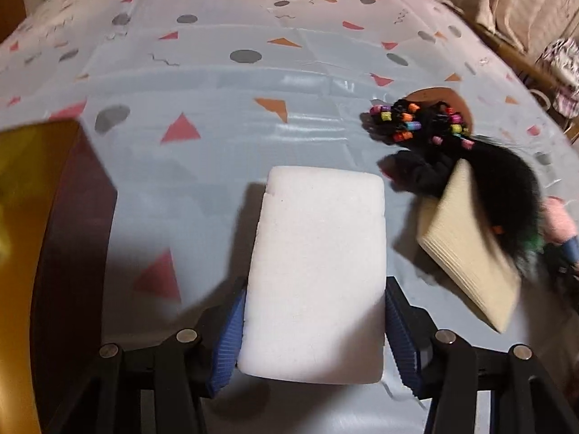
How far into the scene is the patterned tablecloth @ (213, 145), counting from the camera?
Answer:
163 mm
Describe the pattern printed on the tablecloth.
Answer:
Scattered triangles, dots and squiggles
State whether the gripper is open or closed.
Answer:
The gripper is open, with its two fingers apart on either side of the white object.
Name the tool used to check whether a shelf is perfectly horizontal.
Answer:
A spirit level
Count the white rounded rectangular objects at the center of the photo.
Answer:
There is one white rounded rectangular object at the center.
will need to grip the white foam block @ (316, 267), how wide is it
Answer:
56 mm
